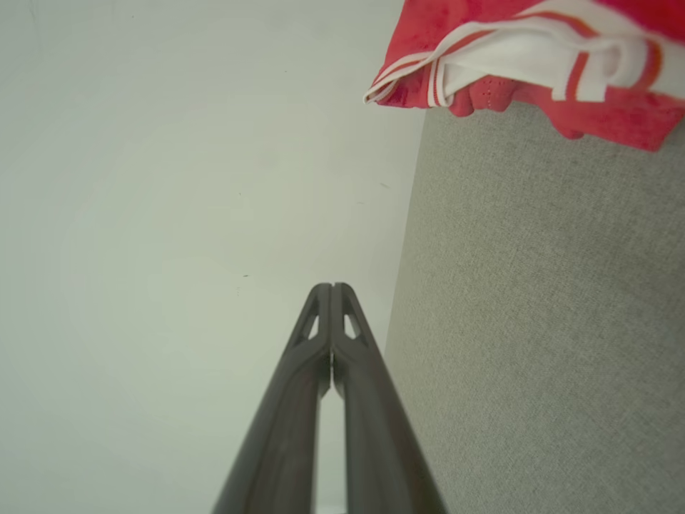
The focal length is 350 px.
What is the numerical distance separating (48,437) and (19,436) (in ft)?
0.171

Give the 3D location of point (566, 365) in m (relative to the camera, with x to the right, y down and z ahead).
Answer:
(0.109, 0.053, 0.169)

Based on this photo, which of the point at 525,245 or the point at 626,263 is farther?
the point at 525,245

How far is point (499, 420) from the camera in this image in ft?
0.734

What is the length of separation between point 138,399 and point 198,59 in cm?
69.9

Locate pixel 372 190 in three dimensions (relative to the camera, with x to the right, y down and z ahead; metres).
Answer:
(0.049, -0.110, 0.581)

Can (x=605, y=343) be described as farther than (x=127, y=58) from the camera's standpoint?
No

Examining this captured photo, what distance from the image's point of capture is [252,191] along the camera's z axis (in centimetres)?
57.5

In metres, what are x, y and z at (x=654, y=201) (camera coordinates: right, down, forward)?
(0.118, -0.021, 0.129)

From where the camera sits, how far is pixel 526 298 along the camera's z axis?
200 millimetres

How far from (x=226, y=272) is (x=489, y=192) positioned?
509 millimetres

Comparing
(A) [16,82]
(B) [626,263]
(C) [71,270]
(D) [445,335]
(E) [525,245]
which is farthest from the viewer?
(C) [71,270]

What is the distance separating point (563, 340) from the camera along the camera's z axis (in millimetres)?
172

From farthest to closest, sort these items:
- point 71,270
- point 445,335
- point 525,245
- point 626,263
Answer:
point 71,270 > point 445,335 > point 525,245 > point 626,263

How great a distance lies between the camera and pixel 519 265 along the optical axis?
20.8 centimetres

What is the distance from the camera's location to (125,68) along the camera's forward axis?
479mm

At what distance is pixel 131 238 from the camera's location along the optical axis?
596 mm

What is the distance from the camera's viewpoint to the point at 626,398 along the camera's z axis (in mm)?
139

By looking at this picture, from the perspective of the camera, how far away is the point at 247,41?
0.473 m

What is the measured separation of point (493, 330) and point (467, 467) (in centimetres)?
11.3

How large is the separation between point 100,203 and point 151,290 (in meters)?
0.175

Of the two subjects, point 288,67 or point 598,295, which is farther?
point 288,67

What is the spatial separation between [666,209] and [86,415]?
1.003m
